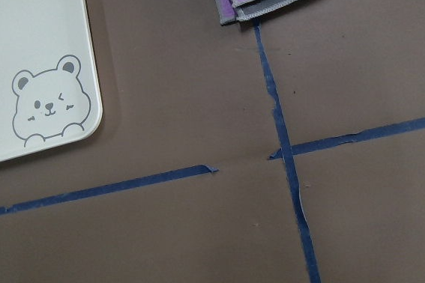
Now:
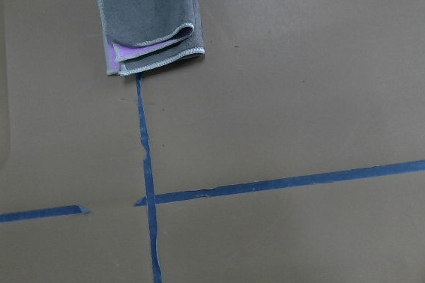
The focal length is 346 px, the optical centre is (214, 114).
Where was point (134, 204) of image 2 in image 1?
[268, 158]
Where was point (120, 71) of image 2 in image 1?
[238, 17]
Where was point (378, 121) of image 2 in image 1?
out of view
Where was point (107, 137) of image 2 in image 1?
[228, 90]
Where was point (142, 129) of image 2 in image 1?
[267, 77]
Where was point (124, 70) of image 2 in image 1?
[242, 15]
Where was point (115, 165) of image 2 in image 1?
[241, 118]
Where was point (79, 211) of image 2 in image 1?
[206, 171]
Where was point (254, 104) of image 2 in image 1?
[397, 36]
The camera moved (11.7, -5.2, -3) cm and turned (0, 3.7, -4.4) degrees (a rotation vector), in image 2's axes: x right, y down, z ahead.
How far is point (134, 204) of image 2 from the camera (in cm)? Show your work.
In image 1: (268, 158)
Lens distortion: small
Corrected for the turn = (268, 158) rotated by (0, -3.7, 4.4) degrees = (242, 161)
Shift in x = 242 - 134 = 108 px
Pixels from centre = 242 - 214 = 28 px
Depth = (focal length × move right - pixels from centre × move ahead) / shift = (346 × 11.7 - 28 × (-3)) / 108 = (4048.2 - (-84)) / 108 = 4132.2 / 108 = 38.3 cm
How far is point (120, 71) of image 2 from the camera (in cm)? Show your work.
In image 1: (238, 17)
Lens distortion: small
Corrected for the turn = (238, 17) rotated by (0, -3.7, 4.4) degrees = (223, 19)
Shift in x = 223 - 120 = 103 px
Pixels from centre = 223 - 214 = 9 px
Depth = (focal length × move right - pixels from centre × move ahead) / shift = (346 × 11.7 - 9 × (-3)) / 103 = (4048.2 - (-27)) / 103 = 4075.2 / 103 = 39.6 cm
